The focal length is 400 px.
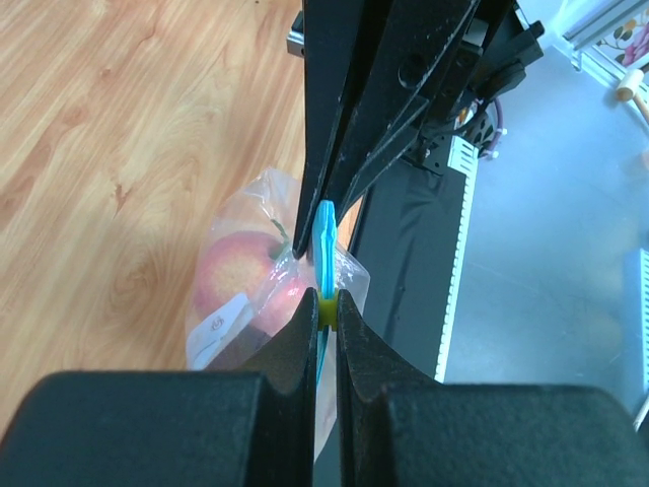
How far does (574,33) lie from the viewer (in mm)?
675

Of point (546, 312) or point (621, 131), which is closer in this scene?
point (546, 312)

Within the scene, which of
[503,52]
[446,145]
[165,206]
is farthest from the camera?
[446,145]

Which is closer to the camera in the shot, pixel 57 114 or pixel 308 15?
pixel 308 15

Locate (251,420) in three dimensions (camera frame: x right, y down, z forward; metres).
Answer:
(-0.006, 0.014, 0.031)

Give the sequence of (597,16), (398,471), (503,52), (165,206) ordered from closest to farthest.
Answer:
1. (398,471)
2. (165,206)
3. (503,52)
4. (597,16)

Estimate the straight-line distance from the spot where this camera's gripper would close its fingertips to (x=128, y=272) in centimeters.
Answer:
22.3

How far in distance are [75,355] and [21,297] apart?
2.15 inches

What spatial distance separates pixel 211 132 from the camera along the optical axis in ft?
1.192

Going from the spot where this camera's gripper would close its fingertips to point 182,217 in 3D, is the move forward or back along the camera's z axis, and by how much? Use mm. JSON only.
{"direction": "forward", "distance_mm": 185}

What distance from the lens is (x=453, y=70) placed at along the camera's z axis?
0.474ft

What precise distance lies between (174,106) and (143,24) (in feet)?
0.274

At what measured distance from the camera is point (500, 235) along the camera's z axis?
0.485 meters

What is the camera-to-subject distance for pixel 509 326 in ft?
1.501

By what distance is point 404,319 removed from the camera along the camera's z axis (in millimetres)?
399

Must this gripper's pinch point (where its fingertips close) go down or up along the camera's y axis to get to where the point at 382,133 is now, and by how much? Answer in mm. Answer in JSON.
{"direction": "up", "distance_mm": 57}

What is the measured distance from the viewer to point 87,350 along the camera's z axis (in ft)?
0.932

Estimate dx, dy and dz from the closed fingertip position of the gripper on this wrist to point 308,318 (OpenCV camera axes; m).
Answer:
(-0.005, 0.000, -0.036)

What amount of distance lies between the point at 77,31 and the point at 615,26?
78.9 centimetres

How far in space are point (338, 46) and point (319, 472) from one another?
1.069 feet

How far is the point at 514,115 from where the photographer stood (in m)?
0.559

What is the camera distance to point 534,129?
570mm

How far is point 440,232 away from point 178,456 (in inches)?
17.29

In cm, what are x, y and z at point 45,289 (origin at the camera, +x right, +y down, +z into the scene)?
(-20.6, 3.1, 28.1)

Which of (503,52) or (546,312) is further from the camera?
(546,312)

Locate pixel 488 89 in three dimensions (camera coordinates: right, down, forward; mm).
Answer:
(158, -157, 395)

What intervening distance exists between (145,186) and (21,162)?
0.086m
